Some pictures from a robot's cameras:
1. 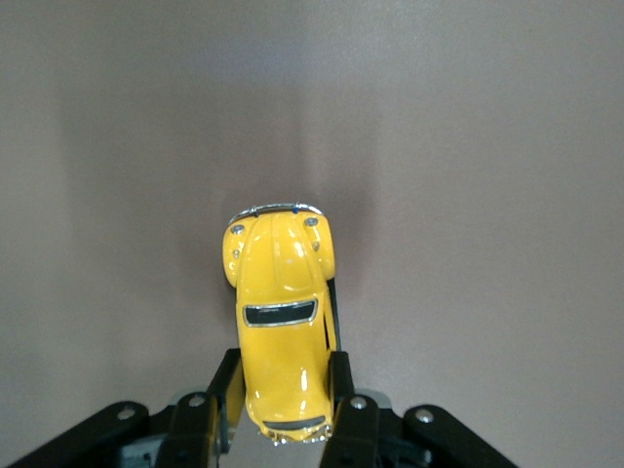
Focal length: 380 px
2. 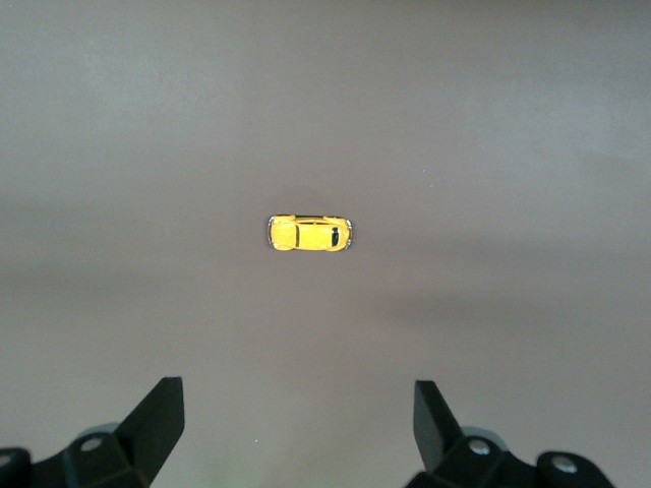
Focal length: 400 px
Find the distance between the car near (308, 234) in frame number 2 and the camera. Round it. 0.51 m
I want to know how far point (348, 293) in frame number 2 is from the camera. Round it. 0.57 m
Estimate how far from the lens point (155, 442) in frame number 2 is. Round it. 0.13 m
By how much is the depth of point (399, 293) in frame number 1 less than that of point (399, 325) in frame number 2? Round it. 0.40 m
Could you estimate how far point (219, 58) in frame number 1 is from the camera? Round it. 0.16 m
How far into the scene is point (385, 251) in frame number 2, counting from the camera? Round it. 0.56 m
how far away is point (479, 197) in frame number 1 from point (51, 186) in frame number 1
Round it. 0.19 m
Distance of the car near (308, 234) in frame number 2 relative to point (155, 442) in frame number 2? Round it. 0.39 m
